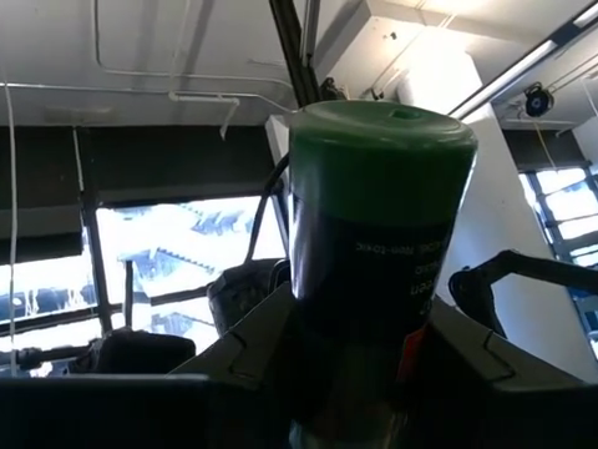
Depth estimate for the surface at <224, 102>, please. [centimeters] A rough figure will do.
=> 327cm.
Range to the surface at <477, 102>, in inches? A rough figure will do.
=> 111in.
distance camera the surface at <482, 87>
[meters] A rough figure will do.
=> 2.77m.
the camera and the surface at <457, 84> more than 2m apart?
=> Yes.
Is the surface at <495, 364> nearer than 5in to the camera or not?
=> Yes.
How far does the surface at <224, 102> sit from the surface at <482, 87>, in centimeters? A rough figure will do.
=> 194cm.
